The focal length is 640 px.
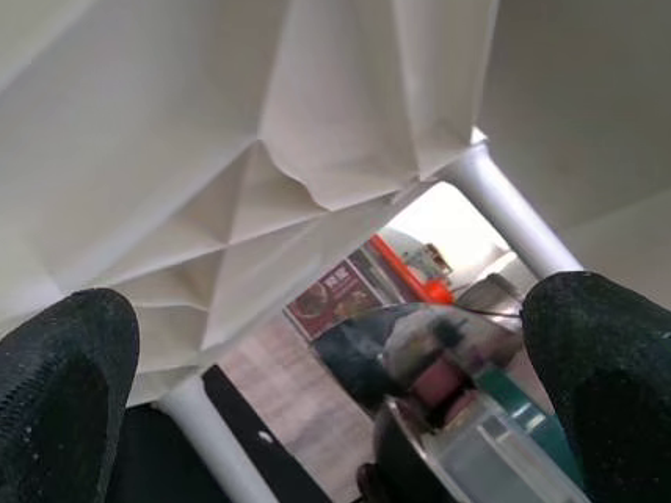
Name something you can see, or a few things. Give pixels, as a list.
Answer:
- ribbed underside (93, 99)

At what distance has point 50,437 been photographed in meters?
0.068

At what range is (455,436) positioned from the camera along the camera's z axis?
3.448ft

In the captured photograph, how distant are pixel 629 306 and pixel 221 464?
52.4 cm

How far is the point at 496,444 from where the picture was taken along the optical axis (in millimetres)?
1011

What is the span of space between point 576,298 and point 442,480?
0.972 metres

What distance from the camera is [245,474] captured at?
56.1 cm

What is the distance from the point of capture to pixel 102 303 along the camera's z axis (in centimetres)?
9.1

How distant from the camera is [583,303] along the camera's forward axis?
3.53 inches

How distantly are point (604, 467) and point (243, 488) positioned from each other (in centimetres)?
51.6

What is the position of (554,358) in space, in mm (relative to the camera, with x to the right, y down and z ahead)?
(31, 15, 94)

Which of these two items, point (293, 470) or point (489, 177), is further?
point (293, 470)

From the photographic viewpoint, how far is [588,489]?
86 millimetres

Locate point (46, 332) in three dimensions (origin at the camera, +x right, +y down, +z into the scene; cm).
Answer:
(-3.6, 1.0, 7.7)

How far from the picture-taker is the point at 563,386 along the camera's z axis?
9.1 centimetres

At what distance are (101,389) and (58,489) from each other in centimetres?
1.4
